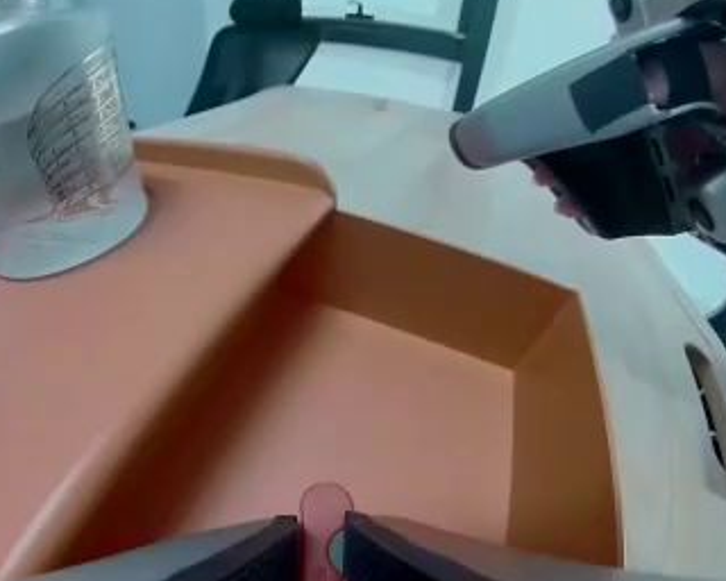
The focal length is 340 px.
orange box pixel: (448, 391)
